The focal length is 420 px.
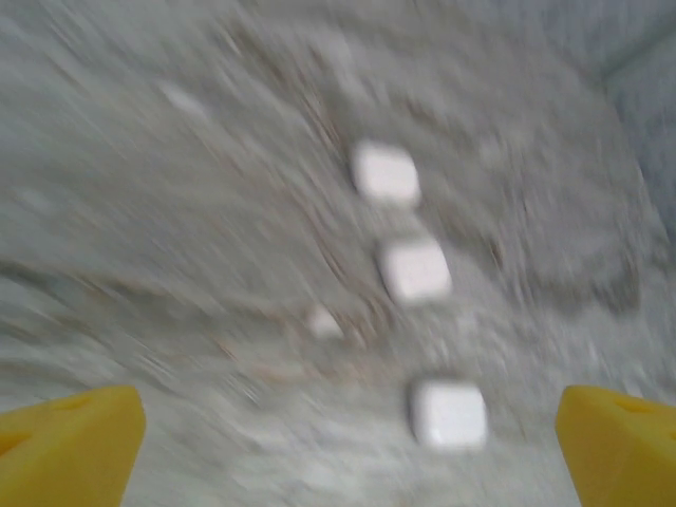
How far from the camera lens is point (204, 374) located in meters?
0.232

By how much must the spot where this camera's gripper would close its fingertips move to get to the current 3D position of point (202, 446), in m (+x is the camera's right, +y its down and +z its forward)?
(-0.076, 0.067, 0.126)

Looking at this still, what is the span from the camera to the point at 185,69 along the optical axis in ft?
0.967

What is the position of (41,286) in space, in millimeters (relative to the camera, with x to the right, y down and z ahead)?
(-153, 17, 208)

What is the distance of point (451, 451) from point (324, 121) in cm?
27.1

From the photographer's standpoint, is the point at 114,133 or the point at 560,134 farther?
the point at 560,134

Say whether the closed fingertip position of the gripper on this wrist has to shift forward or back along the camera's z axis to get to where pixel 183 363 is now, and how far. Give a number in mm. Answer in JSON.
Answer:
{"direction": "forward", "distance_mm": 136}

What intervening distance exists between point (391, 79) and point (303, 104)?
4.57 inches

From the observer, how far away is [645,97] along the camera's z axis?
696mm

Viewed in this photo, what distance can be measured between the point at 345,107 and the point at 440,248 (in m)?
0.149

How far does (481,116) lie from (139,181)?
367mm

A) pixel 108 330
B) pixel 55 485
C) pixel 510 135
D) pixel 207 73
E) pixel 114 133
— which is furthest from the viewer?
pixel 510 135

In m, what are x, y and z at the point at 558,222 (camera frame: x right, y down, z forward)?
(0.243, -0.036, 0.466)

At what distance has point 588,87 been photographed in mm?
650

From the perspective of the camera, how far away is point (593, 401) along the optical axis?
8.1 centimetres

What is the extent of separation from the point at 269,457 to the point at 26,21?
299mm

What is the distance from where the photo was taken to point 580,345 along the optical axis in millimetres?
409

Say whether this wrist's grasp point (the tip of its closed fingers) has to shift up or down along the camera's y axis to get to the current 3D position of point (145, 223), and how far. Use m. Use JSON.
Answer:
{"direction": "up", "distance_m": 0.053}

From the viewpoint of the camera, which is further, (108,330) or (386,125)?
(386,125)

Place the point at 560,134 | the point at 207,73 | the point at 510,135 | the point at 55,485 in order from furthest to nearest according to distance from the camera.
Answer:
1. the point at 560,134
2. the point at 510,135
3. the point at 207,73
4. the point at 55,485

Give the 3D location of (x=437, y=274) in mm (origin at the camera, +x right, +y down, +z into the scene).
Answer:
(73, 15, 319)

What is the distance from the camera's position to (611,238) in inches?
20.30

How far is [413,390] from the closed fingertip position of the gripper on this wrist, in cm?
21.4

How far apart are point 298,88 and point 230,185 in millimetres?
116

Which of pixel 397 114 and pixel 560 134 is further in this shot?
pixel 560 134

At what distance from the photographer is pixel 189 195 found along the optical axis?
0.264 meters

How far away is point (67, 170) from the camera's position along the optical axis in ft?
0.764
